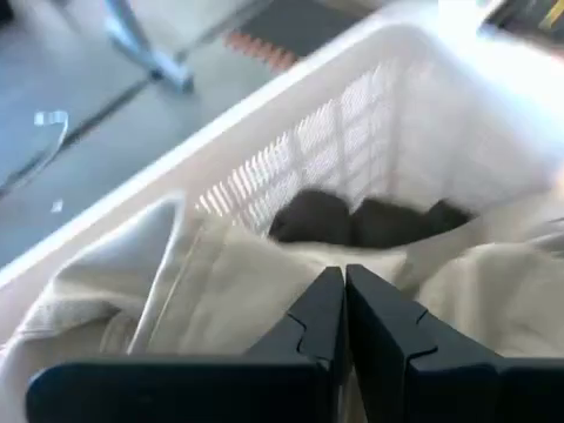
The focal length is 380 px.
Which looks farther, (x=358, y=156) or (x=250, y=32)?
(x=250, y=32)

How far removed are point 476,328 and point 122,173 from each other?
1832 millimetres

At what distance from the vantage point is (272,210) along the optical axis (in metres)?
0.216

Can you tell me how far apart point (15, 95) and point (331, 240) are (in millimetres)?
2671

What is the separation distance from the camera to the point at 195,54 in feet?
6.942

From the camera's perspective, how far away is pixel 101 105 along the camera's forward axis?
6.780 ft

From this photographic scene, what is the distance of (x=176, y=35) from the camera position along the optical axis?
2.235 meters

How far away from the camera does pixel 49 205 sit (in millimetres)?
1758

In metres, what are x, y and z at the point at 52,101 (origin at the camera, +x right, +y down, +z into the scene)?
(-1.257, -0.603, 2.175)

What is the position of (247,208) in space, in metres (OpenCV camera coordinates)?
(-0.018, -0.002, 0.205)

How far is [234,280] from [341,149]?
0.373 feet

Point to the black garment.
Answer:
(360, 221)

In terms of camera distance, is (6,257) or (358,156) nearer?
(358,156)

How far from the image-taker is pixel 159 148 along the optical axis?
1804mm

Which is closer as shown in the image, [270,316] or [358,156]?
[270,316]

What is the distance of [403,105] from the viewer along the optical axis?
8.53 inches

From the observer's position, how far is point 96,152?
6.164 feet

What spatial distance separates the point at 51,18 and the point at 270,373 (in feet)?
10.862

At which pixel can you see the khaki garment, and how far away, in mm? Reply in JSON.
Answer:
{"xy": [225, 307], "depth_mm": 139}
